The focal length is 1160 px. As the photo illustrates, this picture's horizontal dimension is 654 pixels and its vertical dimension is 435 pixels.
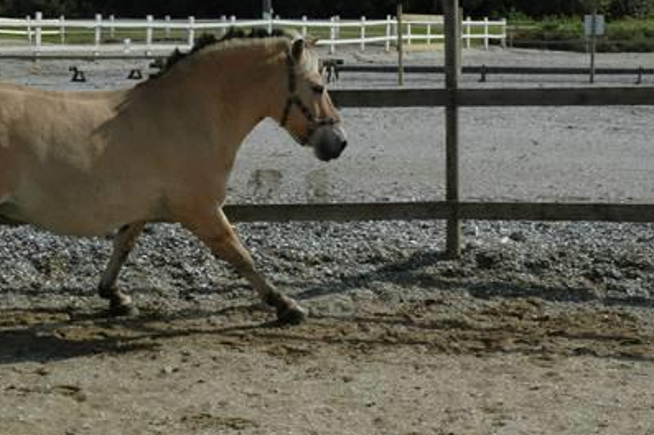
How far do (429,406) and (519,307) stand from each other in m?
2.01

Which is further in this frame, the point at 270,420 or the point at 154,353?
the point at 154,353

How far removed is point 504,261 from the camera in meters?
7.57

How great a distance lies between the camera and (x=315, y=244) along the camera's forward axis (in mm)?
7758

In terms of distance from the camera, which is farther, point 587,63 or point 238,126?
point 587,63

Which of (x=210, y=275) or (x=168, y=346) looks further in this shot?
(x=210, y=275)

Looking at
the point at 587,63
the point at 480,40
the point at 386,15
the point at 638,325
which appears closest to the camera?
the point at 638,325

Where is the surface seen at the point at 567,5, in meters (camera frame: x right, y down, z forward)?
(13.48, -11.93, 66.31)

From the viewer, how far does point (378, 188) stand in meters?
10.2

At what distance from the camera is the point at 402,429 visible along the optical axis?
4.63 metres

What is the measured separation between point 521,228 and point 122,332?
3.31 metres

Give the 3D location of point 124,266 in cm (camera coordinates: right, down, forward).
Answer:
(-128, 31, 730)

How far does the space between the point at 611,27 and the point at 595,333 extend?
49521mm

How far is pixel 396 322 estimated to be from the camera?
6512 mm

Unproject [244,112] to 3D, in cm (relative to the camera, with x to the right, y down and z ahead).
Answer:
(-46, -58, 646)

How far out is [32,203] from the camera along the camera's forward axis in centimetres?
600

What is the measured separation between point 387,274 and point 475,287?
0.54m

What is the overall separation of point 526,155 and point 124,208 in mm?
7710

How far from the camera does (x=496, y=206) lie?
24.0 ft

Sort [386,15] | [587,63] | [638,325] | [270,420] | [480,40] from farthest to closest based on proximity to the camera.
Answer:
[386,15], [480,40], [587,63], [638,325], [270,420]

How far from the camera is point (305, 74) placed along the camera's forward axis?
6.41m

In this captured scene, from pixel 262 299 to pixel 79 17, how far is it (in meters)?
52.9

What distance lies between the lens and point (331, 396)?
16.6 feet
